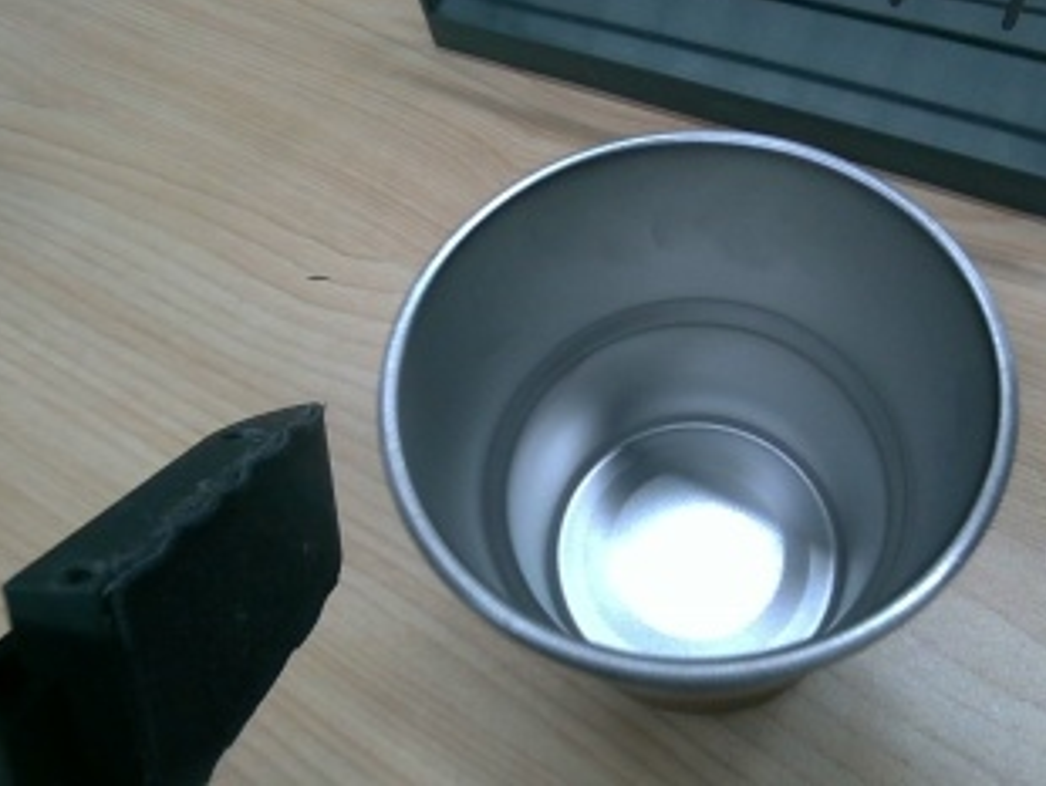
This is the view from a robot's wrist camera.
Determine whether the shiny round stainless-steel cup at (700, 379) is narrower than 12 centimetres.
Yes.

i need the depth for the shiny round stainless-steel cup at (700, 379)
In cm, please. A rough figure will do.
14 centimetres.

